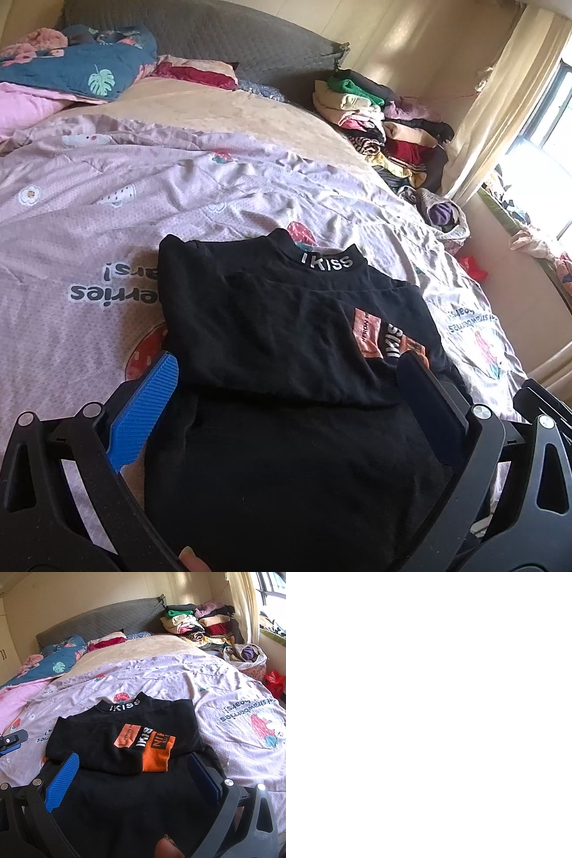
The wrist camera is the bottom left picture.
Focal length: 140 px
The real-world width of the orange cuff @ (157, 754) is close to 5 cm.
In this image, the depth of the grey headboard @ (101, 622) is roughly 160 cm.
The camera is separated from the orange cuff @ (157, 754) by 25 cm.
